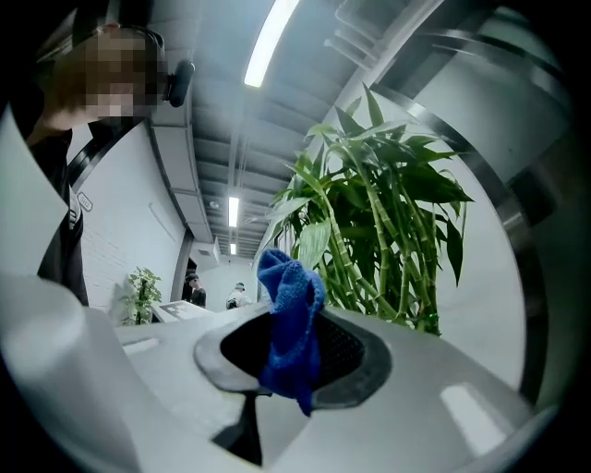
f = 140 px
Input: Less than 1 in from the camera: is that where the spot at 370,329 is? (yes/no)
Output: no
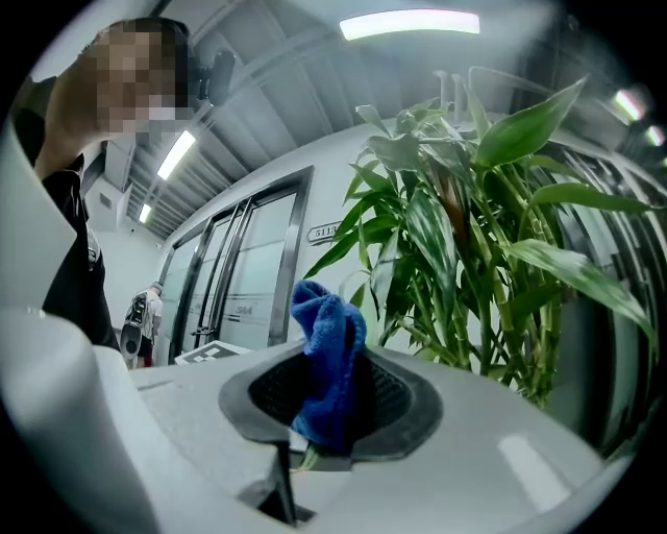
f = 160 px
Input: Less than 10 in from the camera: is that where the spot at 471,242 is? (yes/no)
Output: yes
